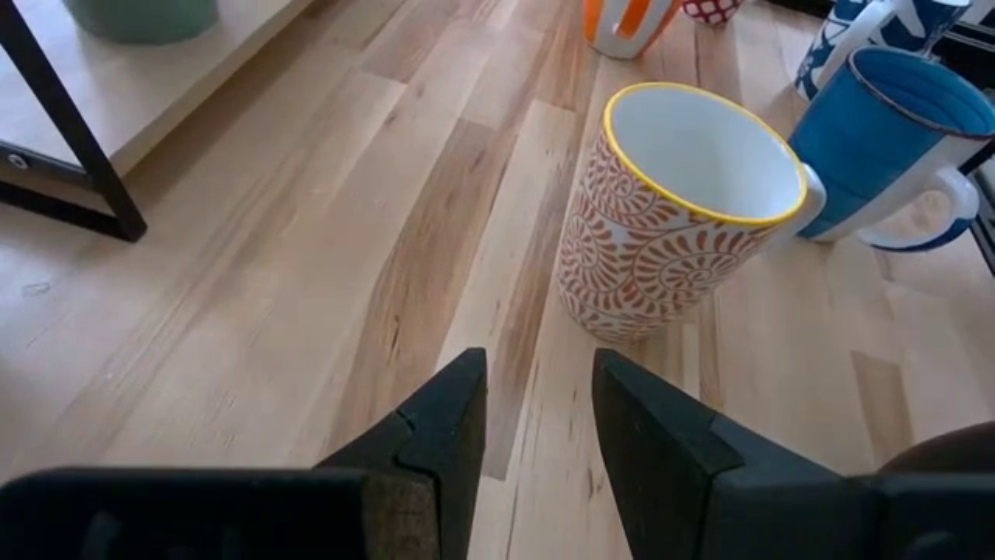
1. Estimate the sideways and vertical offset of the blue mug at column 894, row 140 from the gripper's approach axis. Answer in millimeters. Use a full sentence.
The sideways and vertical offset from the gripper's axis to the blue mug at column 894, row 140 is 203 millimeters right and 37 millimeters up.
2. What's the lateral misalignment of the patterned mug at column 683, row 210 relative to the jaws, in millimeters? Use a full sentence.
Taken left-right from the claw, the patterned mug at column 683, row 210 is located 55 millimeters right.
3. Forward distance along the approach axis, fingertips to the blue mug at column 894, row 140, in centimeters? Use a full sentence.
The approach-axis offset between the TCP and the blue mug at column 894, row 140 is 18.6 centimeters.
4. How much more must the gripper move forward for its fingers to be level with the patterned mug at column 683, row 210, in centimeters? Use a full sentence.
Along the gripper's pointing direction, the patterned mug at column 683, row 210 lies ahead of the fingertips by 8.1 centimeters.
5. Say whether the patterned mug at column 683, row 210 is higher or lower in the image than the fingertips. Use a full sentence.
In the image, the patterned mug at column 683, row 210 appears higher than the fingertips.
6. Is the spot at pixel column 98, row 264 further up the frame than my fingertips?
Yes.
